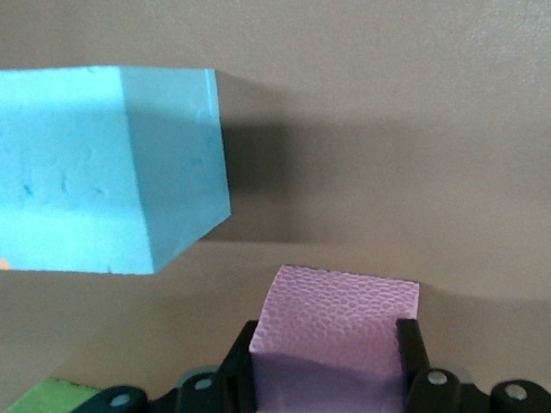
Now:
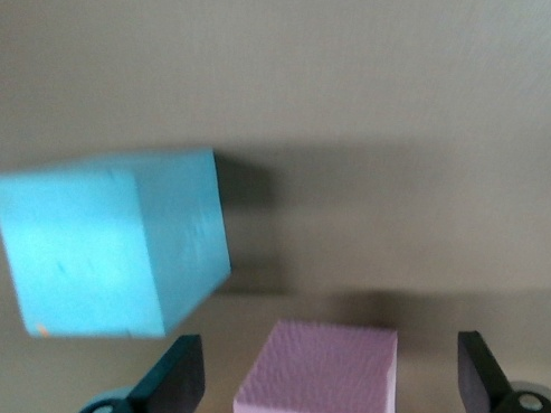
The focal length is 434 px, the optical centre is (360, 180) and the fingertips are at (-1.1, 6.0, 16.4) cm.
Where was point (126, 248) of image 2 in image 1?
[108, 162]
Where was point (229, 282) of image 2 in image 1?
[229, 230]
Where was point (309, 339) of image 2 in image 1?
[319, 286]
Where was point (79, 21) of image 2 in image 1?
out of view
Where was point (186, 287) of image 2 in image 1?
[180, 223]
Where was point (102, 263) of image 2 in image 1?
[78, 182]
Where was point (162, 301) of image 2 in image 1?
[152, 234]
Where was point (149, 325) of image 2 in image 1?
[134, 262]
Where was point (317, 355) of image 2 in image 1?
[332, 301]
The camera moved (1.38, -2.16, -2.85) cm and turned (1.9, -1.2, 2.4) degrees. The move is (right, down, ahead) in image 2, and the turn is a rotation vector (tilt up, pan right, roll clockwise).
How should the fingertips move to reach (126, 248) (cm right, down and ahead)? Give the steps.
In image 1: (108, 162)
Lens distortion: small
Without the rotation = (108, 162) rotated by (-1.9, 1.2, -2.4) degrees = (120, 187)
Parallax in y = 187 - 248 = -61 px
Pixels from centre = 187 - 180 = 7 px
Depth = (focal length × move down - pixels from centre × move ahead) / parallax = (434 × (-2.16) - 7 × (-2.85)) / (-61) = (-937.44 - (-19.95)) / (-61) = -917.49 / (-61) = 15.0 cm
Right of the camera = (x - centre x) × depth / focal length = (126 - 360) × 15.0 / 434 = -8.1 cm
Down from the camera = (y - centre y) × depth / focal length = (248 - 180) × 15.0 / 434 = 2.4 cm
From the fingertips = (right, down, depth) - fingertips = (-8.1, 2.4, 15.0) - (-1.1, 6.0, 16.4) = (-7.0, -3.6, -1.4) cm
Between the fingers? no
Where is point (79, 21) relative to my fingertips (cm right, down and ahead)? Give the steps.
In image 1: out of view, so can't triangulate
Estimated depth ≈ 19.9 cm
Right of the camera ≈ -13.0 cm
Down from the camera ≈ -7.4 cm
From the fingertips = (right, down, depth) - fingertips = (-13.0, -7.4, 19.9) - (-1.1, 6.0, 16.4) = (-11.9, -13.4, 3.5) cm
Between the fingers? no
